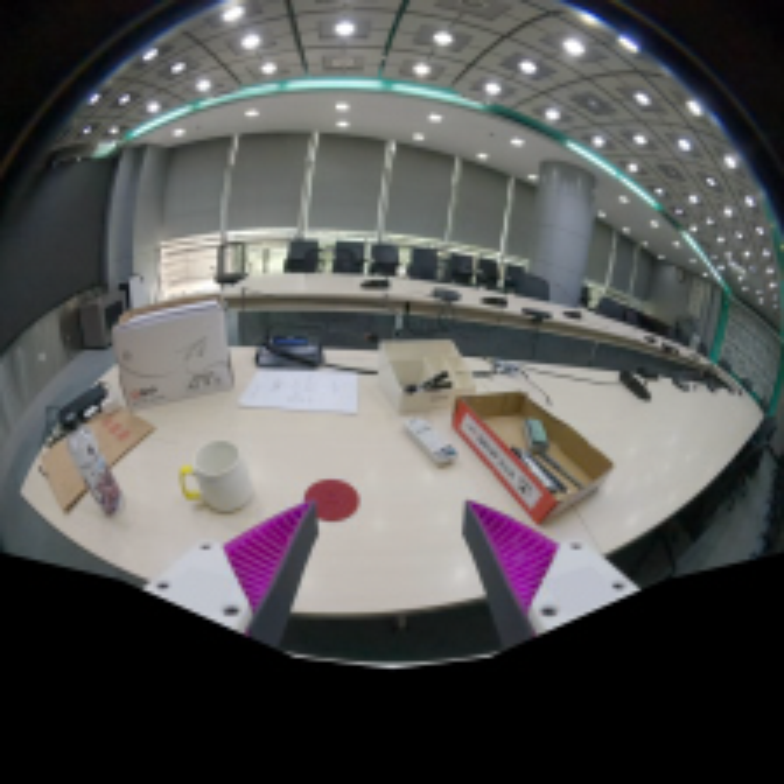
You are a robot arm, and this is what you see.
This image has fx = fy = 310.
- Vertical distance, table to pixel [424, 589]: 0 cm
